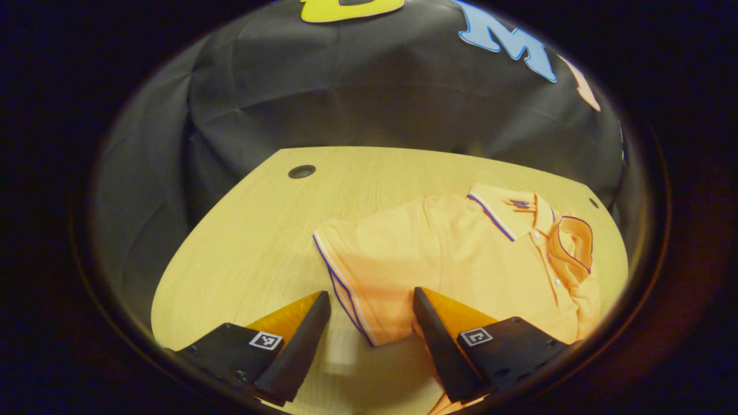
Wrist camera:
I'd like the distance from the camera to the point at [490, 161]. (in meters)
Roughly 0.392 m.
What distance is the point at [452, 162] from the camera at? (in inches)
It's about 14.8 in away.
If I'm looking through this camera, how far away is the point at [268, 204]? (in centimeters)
Depth: 27.4 cm.
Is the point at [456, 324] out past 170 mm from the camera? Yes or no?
No.
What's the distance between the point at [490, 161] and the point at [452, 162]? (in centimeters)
Somewhere around 13.1 cm.
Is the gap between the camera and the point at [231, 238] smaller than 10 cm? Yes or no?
No.
